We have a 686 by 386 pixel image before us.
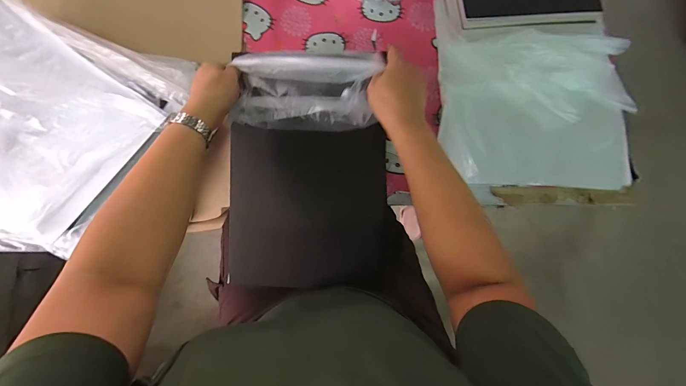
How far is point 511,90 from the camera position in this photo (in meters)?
0.55

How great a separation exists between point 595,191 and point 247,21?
73.0 cm

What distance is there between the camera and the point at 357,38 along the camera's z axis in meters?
0.60

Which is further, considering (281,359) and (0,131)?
(0,131)

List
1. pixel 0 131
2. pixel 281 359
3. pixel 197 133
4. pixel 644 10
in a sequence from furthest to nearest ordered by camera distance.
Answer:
1. pixel 644 10
2. pixel 0 131
3. pixel 197 133
4. pixel 281 359

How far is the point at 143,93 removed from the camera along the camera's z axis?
1.607ft

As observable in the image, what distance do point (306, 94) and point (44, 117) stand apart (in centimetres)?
43.6

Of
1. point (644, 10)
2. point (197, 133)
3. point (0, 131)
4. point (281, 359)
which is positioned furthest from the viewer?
point (644, 10)

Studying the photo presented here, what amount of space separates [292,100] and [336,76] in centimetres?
7.1

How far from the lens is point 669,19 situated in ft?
4.57

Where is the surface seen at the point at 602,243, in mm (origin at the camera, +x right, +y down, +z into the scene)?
(969, 189, 1116)

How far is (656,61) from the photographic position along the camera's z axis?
1400mm

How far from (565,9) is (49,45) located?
0.93 meters

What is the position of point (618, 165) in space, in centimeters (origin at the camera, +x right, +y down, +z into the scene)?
(49.7, -4.9, 53.8)

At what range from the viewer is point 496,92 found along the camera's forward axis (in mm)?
554

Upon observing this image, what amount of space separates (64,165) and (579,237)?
156.5cm

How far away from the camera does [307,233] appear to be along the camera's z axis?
23.72 inches

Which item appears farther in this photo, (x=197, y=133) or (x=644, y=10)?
(x=644, y=10)

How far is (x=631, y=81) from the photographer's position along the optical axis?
1.48m

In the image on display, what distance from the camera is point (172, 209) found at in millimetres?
344

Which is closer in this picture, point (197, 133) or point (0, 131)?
point (197, 133)

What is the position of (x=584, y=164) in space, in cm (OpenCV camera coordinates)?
(43.8, -5.1, 54.1)

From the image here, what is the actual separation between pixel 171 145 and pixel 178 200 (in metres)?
0.06
